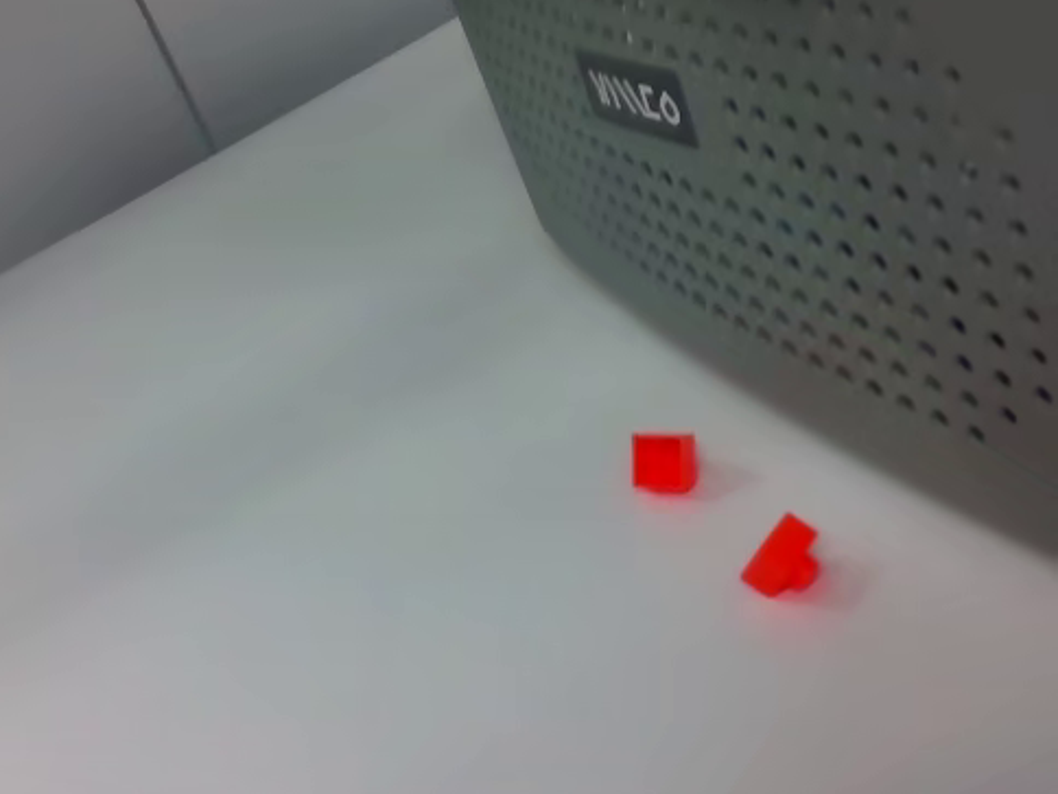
- Is the small red block located at (661, 458) more than 0.8 cm wide from edge to edge?
- yes
- Taking the label as the starting point, is the small red block located at (661, 458) up or down in the frame?
- down
